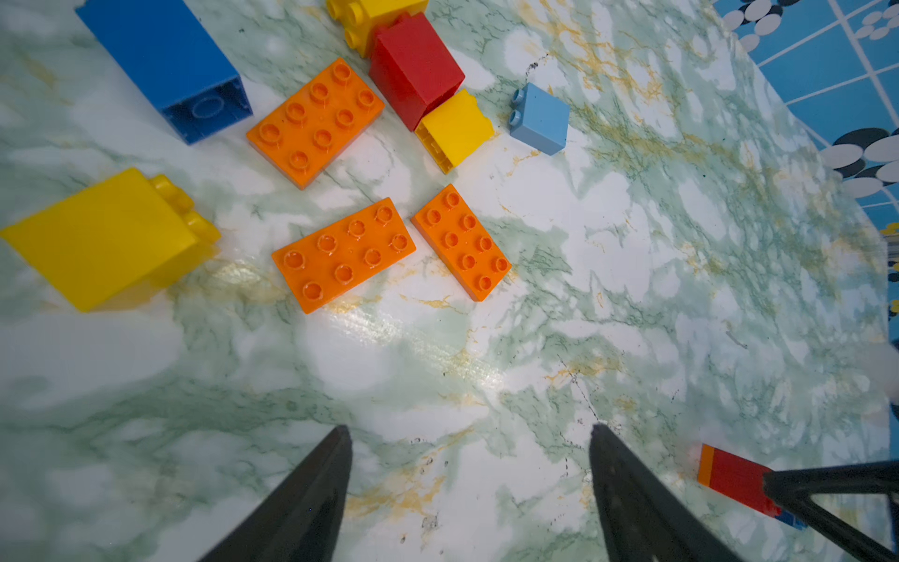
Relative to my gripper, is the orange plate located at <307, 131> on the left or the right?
left

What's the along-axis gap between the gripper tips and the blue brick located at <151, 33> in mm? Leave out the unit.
80

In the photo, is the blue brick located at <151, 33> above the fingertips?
yes

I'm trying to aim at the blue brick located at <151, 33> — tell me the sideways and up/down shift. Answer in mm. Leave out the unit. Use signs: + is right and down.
(-119, -107)

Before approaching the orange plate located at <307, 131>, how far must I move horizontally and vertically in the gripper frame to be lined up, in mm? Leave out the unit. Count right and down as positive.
(-80, -72)

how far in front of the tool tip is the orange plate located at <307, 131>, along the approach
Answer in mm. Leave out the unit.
109

